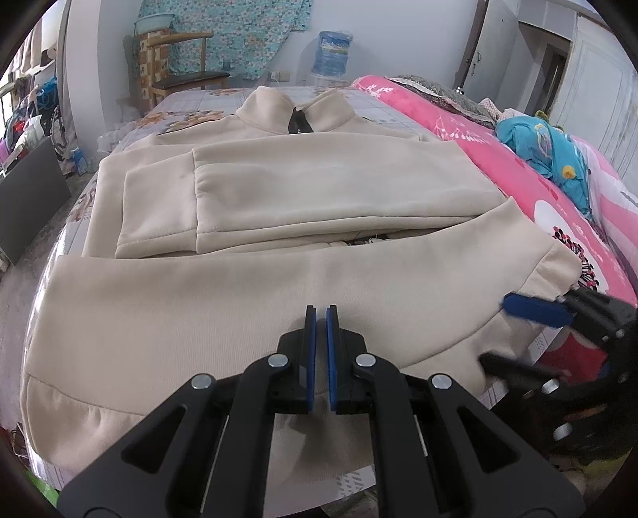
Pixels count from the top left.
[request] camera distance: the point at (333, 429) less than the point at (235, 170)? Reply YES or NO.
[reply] YES.
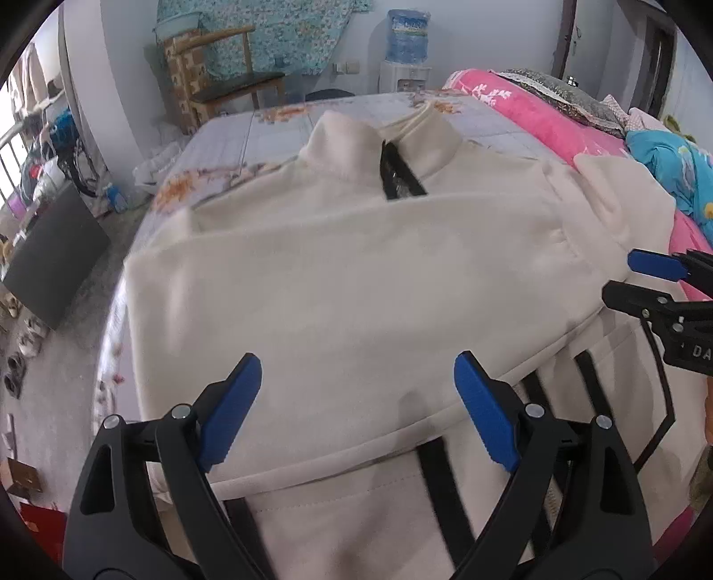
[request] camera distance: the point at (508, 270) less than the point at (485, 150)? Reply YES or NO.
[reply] YES.
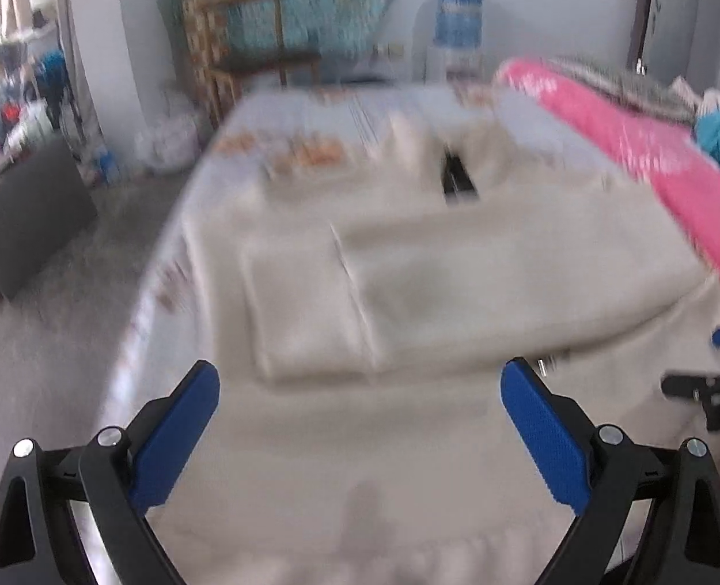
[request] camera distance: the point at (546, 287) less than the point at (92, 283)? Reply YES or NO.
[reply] YES.
